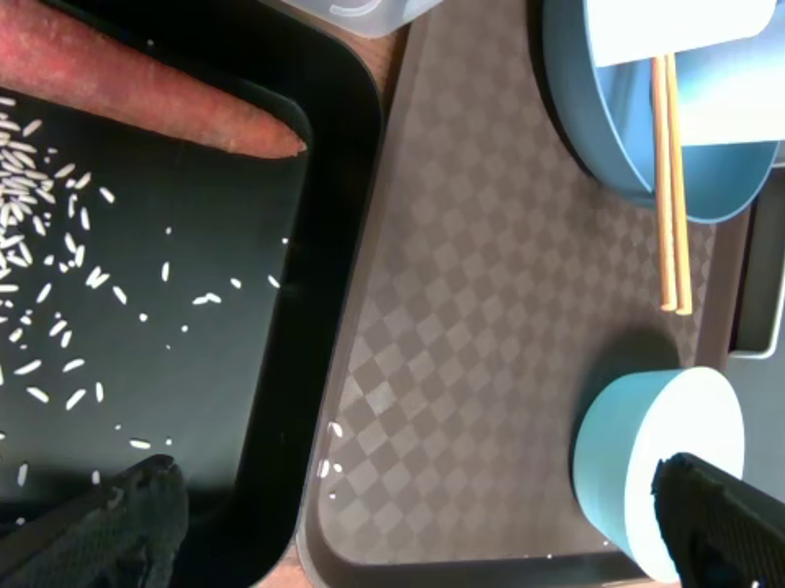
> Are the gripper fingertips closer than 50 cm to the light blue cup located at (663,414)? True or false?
True.
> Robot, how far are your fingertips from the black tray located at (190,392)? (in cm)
12.3
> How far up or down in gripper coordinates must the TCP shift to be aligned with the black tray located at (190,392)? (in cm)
4.2 down
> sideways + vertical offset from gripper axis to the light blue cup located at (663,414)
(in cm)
12.8 right, 10.4 down
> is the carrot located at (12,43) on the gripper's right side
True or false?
False.
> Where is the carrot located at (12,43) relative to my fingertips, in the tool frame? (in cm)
10.7 left, 7.1 up, 8.4 forward
